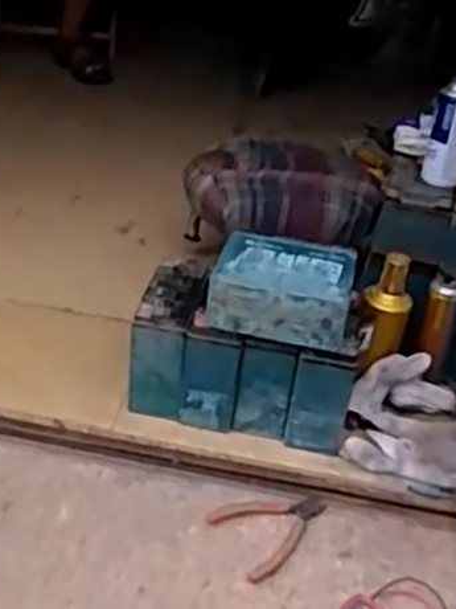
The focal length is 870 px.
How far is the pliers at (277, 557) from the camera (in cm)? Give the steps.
Opposite edges: (206, 520), (325, 505)
Real size across the line of sight ≈ 15.1 cm
Size in pixels = √((325 − 206)² + (520 − 505)²) = 120 px
Distance from the camera = focal length × real size / size in pixels = 870 × 15.1 / 120 = 109.5 cm
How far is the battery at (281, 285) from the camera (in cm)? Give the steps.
Opposite edges: (209, 278), (349, 301)
Real size across the line of sight ≈ 19.3 cm
Size in pixels = √((349 − 209)² + (301 − 278)²) = 142 px
Distance from the camera = focal length × real size / size in pixels = 870 × 19.3 / 142 = 118.2 cm
